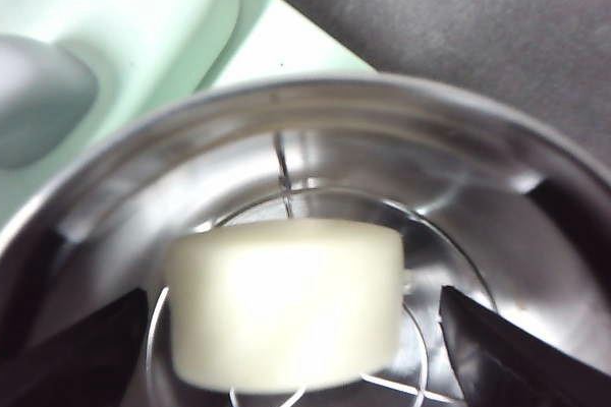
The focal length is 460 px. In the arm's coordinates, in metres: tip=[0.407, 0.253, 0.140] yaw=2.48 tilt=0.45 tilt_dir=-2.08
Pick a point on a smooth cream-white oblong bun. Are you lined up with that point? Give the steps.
Smooth cream-white oblong bun: pixel (286, 301)
Spot straight below the gripper: (296, 302)
Gap right in the image ≈ -0.001 m
Gap up in the image ≈ 0.004 m
Image right, in the arm's axes = (cos(yaw), sin(yaw)) = (cos(2.48), sin(2.48)) = (-0.789, 0.614)
Image up, in the arm's axes = (-sin(yaw), cos(yaw)) = (-0.614, -0.789)
Move = gap right * image right + gap up * image up = -0.001 * (-0.789, 0.614) + 0.004 * (-0.614, -0.789) = (-0.002, -0.004) m
Goal = tip + move = (0.407, 0.253) + (-0.002, -0.004) = (0.405, 0.249) m
Length of the move = sqrt((-0.002)^2 + (-0.004)^2) = 0.004 m
Lined up (within 0.02 m)? 0.004 < 0.02, so yes
